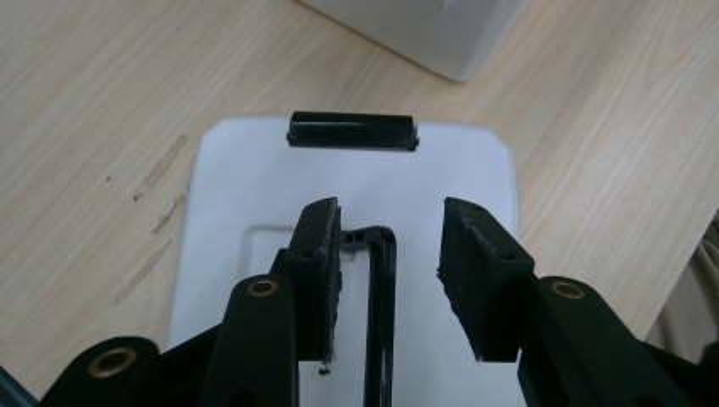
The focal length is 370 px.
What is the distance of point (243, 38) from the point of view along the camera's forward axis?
0.24 m

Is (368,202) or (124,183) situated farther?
(124,183)

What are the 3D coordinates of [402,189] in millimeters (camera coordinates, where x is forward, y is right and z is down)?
(194, 23, -8)

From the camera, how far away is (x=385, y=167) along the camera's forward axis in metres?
0.20

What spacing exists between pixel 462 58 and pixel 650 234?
15.0 cm

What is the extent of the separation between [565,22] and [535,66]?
3.9 cm

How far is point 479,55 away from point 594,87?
89 millimetres

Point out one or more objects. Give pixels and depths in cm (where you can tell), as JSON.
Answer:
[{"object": "bin", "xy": [440, 33], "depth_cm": 19.4}, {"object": "latch", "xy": [353, 131], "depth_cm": 19.9}, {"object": "thin handle", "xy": [384, 280]}]

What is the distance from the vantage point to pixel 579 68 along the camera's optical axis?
0.765 ft

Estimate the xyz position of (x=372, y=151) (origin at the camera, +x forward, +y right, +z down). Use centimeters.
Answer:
(19.9, 0.7, -2.8)

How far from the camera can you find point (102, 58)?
0.809ft

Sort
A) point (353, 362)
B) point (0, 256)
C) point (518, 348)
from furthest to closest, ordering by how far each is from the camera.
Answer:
point (0, 256) > point (353, 362) > point (518, 348)

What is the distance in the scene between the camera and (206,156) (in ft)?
0.66

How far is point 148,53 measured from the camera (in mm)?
246

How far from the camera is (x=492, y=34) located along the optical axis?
182 millimetres

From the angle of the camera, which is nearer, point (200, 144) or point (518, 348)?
point (518, 348)

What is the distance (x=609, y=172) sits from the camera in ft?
0.72
